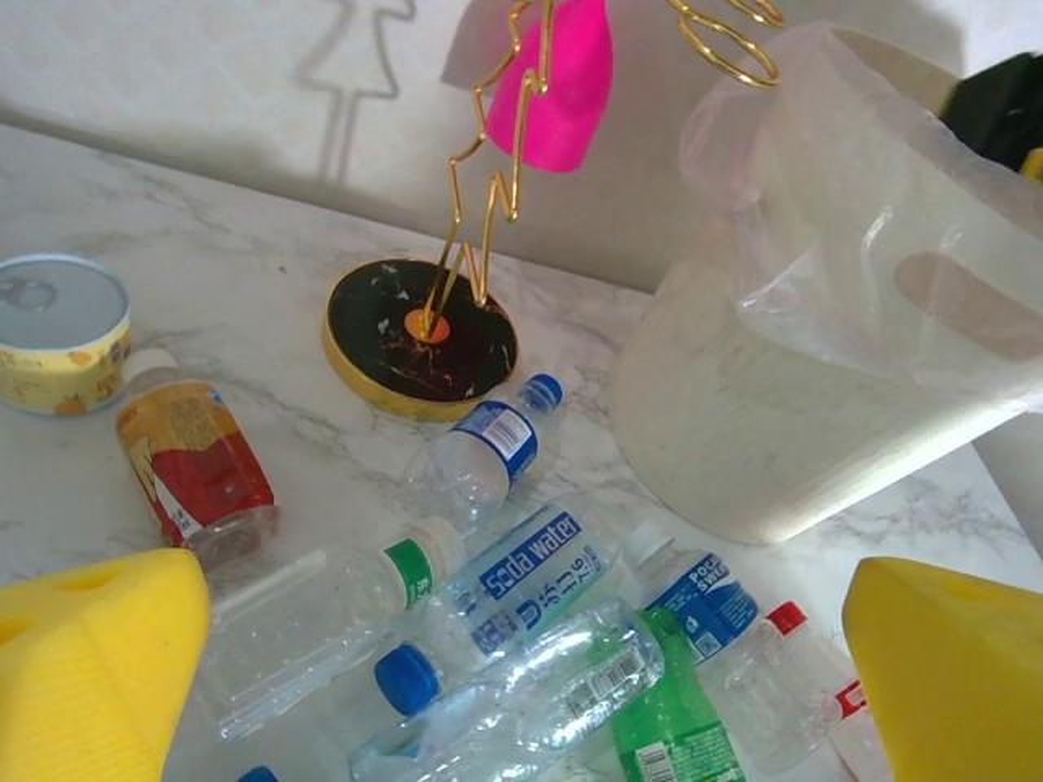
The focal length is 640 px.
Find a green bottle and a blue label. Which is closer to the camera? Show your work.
Green bottle: at (672, 740), depth ≈ 33.4 cm
Blue label: at (497, 424), depth ≈ 41.9 cm
Compare the depths: 33.4 < 41.9
Closer to the camera: green bottle
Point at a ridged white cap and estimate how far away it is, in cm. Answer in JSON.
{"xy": [147, 359], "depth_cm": 37.1}
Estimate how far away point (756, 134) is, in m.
0.350
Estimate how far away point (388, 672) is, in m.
0.323
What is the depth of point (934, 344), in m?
0.322
